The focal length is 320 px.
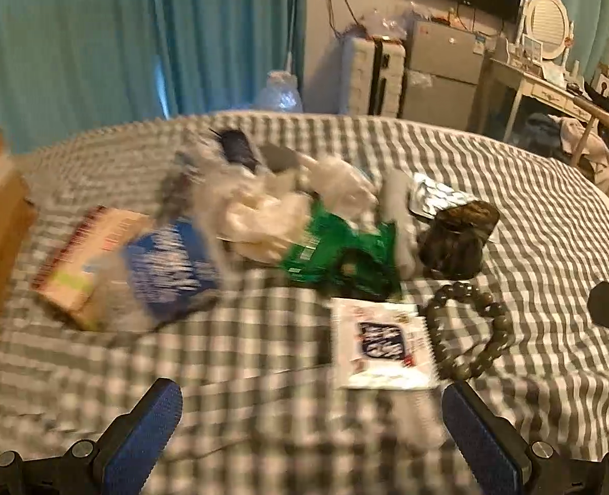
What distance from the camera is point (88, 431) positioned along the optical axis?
0.14m

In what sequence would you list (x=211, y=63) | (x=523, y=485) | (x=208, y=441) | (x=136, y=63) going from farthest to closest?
1. (x=211, y=63)
2. (x=136, y=63)
3. (x=208, y=441)
4. (x=523, y=485)

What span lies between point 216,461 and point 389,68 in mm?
1610

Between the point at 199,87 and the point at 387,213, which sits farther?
the point at 199,87

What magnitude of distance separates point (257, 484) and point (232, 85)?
2095mm

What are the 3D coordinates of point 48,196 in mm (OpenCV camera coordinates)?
(-335, -81, 312)

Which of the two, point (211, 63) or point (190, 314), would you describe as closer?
point (190, 314)

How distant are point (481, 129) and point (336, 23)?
1.10 meters

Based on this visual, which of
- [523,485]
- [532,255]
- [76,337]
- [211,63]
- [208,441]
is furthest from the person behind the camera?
[211,63]

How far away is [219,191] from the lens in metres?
0.22

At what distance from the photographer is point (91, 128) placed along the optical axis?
1.10 meters

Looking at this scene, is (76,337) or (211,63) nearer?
(76,337)

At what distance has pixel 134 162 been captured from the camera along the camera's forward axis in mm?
345

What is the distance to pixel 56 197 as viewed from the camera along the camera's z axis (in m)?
0.31

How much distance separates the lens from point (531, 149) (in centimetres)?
130.6

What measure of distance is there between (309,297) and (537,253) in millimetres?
228

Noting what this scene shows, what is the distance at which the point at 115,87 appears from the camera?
1.26 m

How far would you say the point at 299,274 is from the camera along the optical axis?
212mm

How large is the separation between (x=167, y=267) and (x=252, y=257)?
6.8cm

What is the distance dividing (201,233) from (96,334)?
0.11 meters

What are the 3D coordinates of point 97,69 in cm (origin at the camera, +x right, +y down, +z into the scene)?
(-95.1, -87.0, 106.5)

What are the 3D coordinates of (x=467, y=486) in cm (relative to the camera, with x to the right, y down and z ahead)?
(9.2, 12.9, 12.0)

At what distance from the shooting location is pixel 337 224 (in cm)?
22.4
